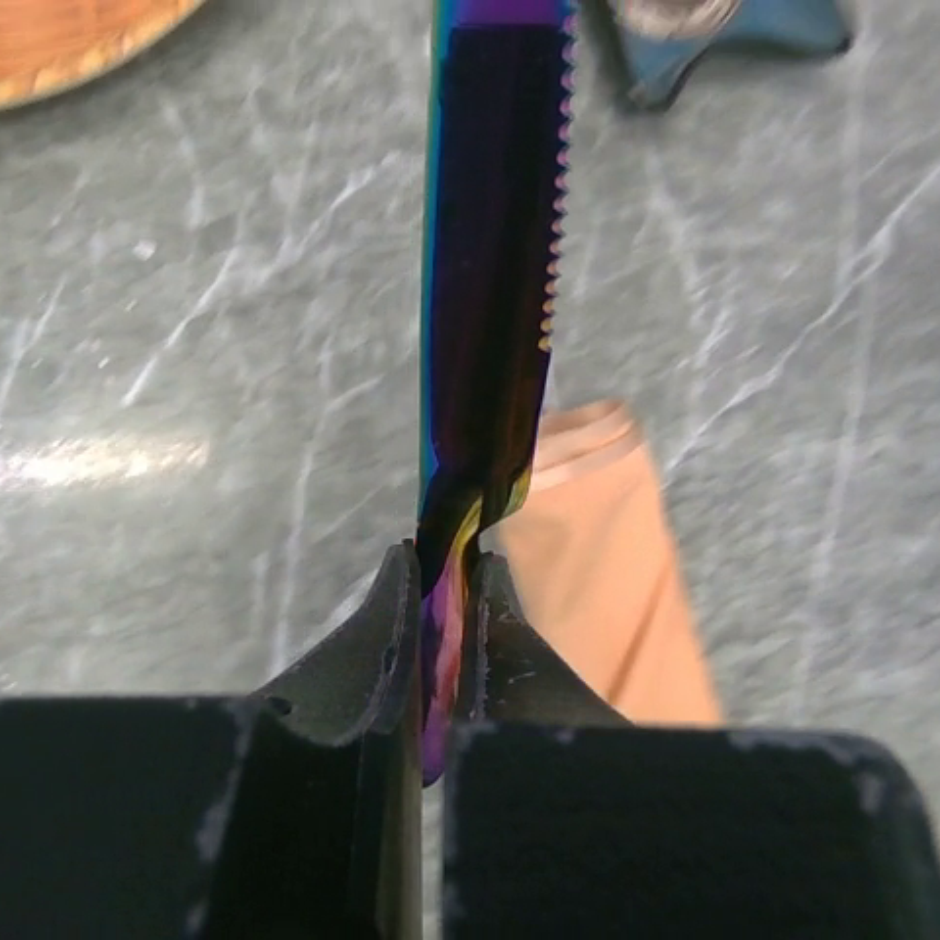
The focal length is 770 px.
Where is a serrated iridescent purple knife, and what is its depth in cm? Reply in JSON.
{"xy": [502, 49], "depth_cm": 9.3}
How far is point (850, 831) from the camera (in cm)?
3.0
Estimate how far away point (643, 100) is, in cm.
37.1
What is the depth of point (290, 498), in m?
0.340
